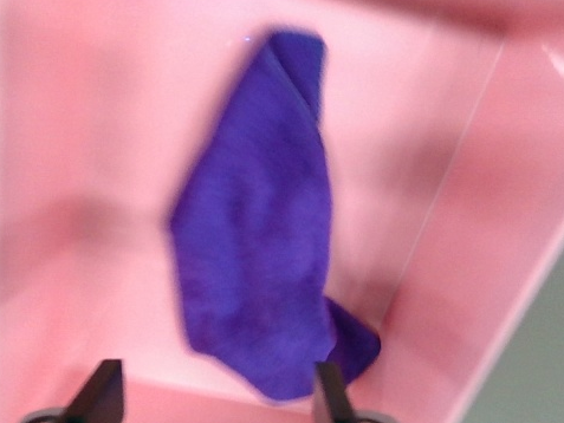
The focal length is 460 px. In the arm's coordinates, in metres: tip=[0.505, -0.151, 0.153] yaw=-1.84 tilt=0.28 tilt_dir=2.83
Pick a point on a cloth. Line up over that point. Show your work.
Cloth: at (255, 249)
Where the gripper would land: (234, 235)
Gap right in the image ~ 0.013 m
Gap up in the image ~ -0.008 m
Image right, in the arm's axes = (cos(yaw), sin(yaw)) = (cos(-1.84), sin(-1.84)) = (-0.266, -0.964)
Image up, in the arm's axes = (-sin(yaw), cos(yaw)) = (0.964, -0.266)
Move = gap right * image right + gap up * image up = 0.013 * (-0.266, -0.964) + (-0.008) * (0.964, -0.266) = (-0.011, -0.010) m
New position = tip + move = (0.505, -0.151) + (-0.011, -0.010) = (0.494, -0.161) m
Length of the move = sqrt((-0.011)**2 + (-0.010)**2) = 0.015 m
Lined up before the move (within 0.02 m)? 0.015 < 0.02, so yes
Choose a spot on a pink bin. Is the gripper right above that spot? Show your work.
Pink bin: at (533, 167)
Where the gripper would land: (234, 235)
Gap right in the image ~ 0.142 m
Gap up in the image ~ 0.057 m
Image right, in the arm's axes = (cos(yaw), sin(yaw)) = (cos(-1.84), sin(-1.84)) = (-0.266, -0.964)
Image up, in the arm's axes = (-sin(yaw), cos(yaw)) = (0.964, -0.266)
Move = gap right * image right + gap up * image up = 0.142 * (-0.266, -0.964) + 0.057 * (0.964, -0.266) = (0.017, -0.152) m
New position = tip + move = (0.505, -0.151) + (0.017, -0.152) = (0.522, -0.303) m
Length of the move = sqrt(0.017**2 + (-0.152)**2) = 0.153 m
Lined up (within 0.02 m)? 0.153 >= 0.02, so no
